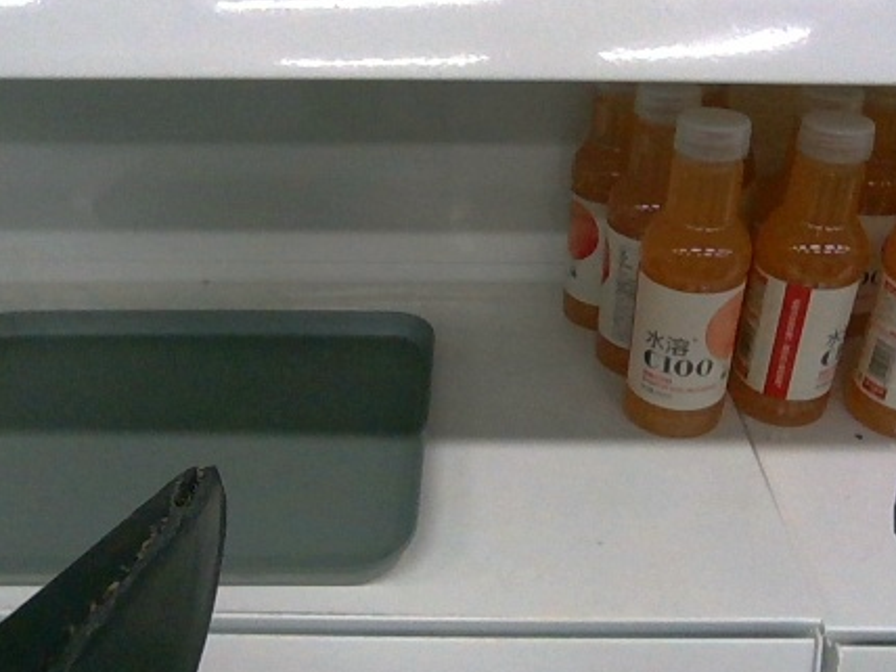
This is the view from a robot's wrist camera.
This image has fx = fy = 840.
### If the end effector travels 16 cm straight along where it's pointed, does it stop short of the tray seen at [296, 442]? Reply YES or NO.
YES.

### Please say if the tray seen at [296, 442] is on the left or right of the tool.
Left.

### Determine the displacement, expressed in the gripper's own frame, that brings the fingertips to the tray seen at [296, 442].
12.9 cm to the left / 25.9 cm down / 31.9 cm forward.

